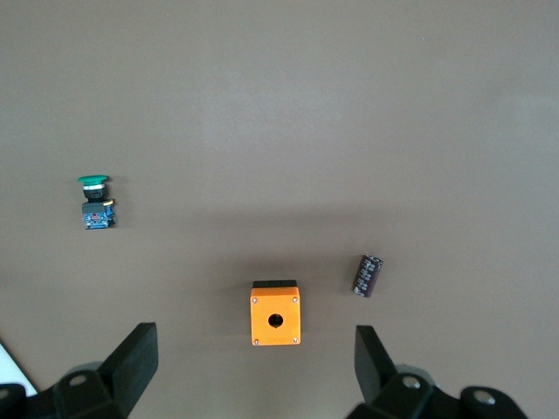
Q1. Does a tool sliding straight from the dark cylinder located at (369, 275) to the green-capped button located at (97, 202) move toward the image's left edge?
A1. Yes.

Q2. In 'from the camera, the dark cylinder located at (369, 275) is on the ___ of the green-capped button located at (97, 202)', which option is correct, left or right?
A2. Right.

